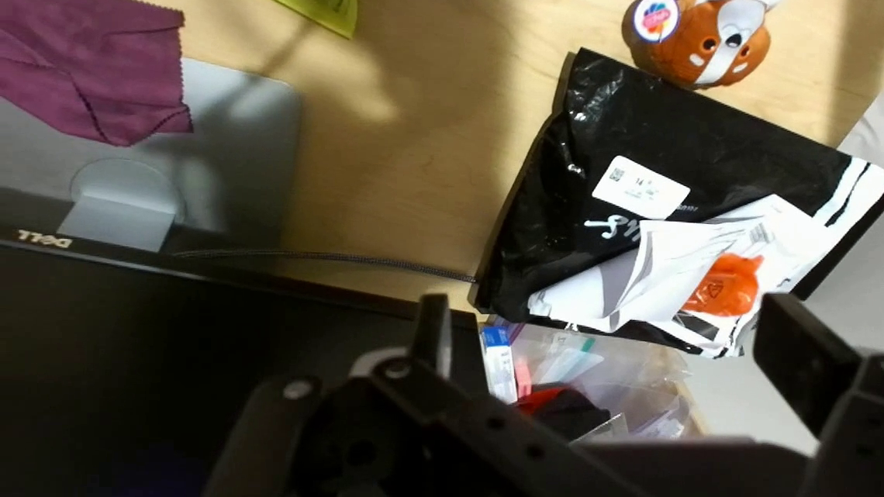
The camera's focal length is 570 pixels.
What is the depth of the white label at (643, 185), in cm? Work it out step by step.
Real span ≈ 4.3 cm
Edges: (631, 211), (651, 170)
Span in pixels = √((651 - 631)² + (211 - 170)²) = 46 px
Distance from the camera = focal length × real span / span in pixels = 570 × 4.3 / 46 = 53.3 cm
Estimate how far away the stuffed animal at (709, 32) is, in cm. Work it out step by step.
Real span ≈ 10.8 cm
Edges: (634, 32), (768, 32)
Span in pixels = 768 - 634 = 134 px
Distance from the camera = focal length × real span / span in pixels = 570 × 10.8 / 134 = 45.9 cm
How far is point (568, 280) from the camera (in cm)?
59.9
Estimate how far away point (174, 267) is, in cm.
35.5
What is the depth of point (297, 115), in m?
0.470
